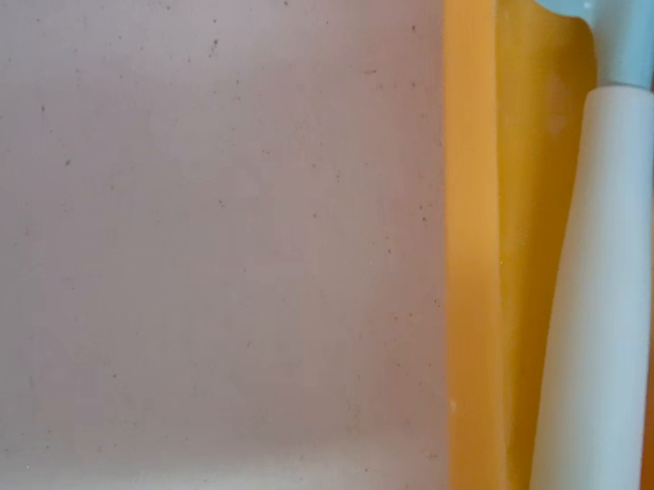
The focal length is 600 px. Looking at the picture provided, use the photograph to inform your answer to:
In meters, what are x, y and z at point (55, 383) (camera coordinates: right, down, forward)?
(-0.063, 0.032, 0.168)

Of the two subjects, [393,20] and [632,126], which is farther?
[393,20]

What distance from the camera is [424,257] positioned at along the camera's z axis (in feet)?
0.501

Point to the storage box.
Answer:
(470, 177)

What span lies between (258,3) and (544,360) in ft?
0.375

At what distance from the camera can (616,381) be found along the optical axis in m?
0.122

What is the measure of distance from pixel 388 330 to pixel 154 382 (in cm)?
5.8

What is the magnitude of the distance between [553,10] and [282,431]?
0.387 ft

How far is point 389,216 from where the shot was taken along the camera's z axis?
15.5 cm

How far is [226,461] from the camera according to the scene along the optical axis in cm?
15.8

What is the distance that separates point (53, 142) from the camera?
0.173 meters

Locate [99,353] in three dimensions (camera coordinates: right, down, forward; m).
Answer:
(-0.053, 0.025, 0.166)

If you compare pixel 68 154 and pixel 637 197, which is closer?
pixel 637 197

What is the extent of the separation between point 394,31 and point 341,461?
0.104 meters

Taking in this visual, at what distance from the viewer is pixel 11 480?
0.549 ft

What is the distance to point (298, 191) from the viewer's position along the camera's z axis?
0.525 ft

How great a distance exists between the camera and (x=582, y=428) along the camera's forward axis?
0.123 metres
